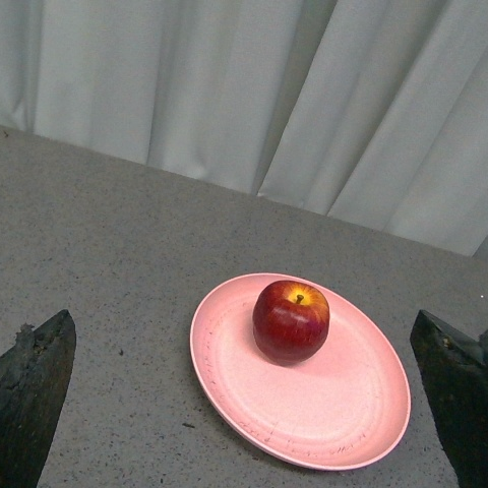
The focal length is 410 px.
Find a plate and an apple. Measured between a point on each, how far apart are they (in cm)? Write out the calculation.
Plate: pixel (332, 411), depth: about 38.7 cm
Apple: pixel (290, 310), depth: about 38.1 cm
Offset across the image: about 10.7 cm
Depth offset = 38.7 - 38.1 = 0.6 cm
Distance = sqrt(offset across the image^2 + depth offset^2) = sqrt(10.7^2 + 0.6^2) = 10.7 cm
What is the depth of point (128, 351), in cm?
39.8
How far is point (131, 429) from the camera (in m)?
0.338
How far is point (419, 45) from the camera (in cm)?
54.5
